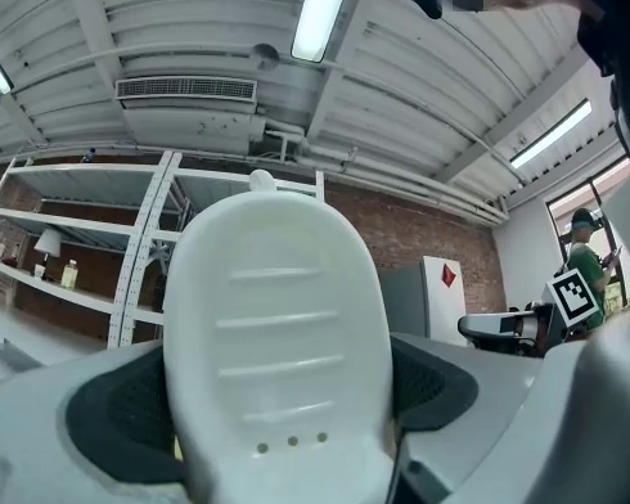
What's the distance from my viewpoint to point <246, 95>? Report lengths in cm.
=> ~114.6cm
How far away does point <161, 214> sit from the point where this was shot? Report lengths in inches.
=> ~52.0in
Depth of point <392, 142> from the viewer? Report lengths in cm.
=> ~195.8cm
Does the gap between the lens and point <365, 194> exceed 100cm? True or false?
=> True
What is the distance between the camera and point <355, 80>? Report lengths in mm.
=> ~1308mm
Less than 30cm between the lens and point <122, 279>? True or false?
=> False
